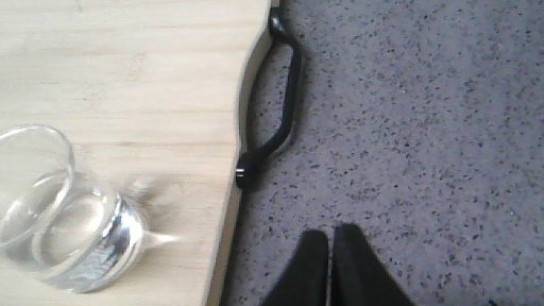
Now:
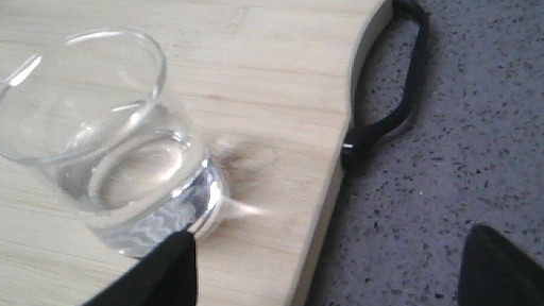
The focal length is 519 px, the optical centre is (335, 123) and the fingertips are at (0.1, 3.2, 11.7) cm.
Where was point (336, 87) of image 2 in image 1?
[226, 121]
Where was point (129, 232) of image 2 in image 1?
[70, 278]
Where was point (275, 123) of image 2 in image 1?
[179, 160]
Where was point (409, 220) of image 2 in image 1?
[295, 221]
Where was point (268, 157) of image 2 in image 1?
[176, 191]
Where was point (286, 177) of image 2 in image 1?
[192, 206]
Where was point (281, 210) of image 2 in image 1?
[190, 235]
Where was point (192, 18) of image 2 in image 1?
[97, 70]
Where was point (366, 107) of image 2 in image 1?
[256, 130]
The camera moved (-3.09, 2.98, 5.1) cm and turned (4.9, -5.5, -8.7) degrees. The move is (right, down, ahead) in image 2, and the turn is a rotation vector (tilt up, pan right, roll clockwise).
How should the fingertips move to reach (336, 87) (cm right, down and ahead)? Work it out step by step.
In image 1: (226, 121)
Lens distortion: small
With the camera's turn undone = (226, 121) rotated by (-4.9, 5.5, 8.7) degrees = (275, 153)
Parallax in y = 153 - 87 = 66 px
Pixels from centre = 153 - 123 = 30 px
Depth = (focal length * move down - pixels from centre * move ahead) / parallax = (519 * 2.98 - 30 * 5.1) / 66 = (1546.62 - 153) / 66 = 1393.62 / 66 = 21.1 cm
Right of the camera = (x - centre x) * depth / focal length = (336 - 335) * 21.1 / 519 = 0.0 cm
Down from the camera = (y - centre y) * depth / focal length = (87 - 123) * 21.1 / 519 = -1.5 cm
From the fingertips = (right, down, depth) - fingertips = (0.0, -1.5, 21.1) - (0.1, 3.2, 11.7) = (-0.1, -4.7, 9.4) cm
Between the fingers? no
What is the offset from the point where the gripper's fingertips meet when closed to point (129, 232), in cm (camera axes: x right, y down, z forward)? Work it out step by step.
In image 1: (70, 278)
Lens distortion: small
With the camera's turn undone = (70, 278) rotated by (-4.9, 5.5, 8.7) degrees = (101, 281)
Parallax in y = 281 - 232 = 49 px
Pixels from centre = 281 - 123 = 158 px
Depth = (focal length * move down - pixels from centre * move ahead) / parallax = (519 * 2.98 - 158 * 5.1) / 49 = (1546.62 - 805.8) / 49 = 740.82 / 49 = 15.1 cm
Right of the camera = (x - centre x) * depth / focal length = (129 - 335) * 15.1 / 519 = -6.0 cm
Down from the camera = (y - centre y) * depth / focal length = (232 - 123) * 15.1 / 519 = 3.2 cm
From the fingertips = (right, down, depth) - fingertips = (-6.0, 3.2, 15.1) - (0.1, 3.2, 11.7) = (-6.1, 0.0, 3.4) cm
Between the fingers? no
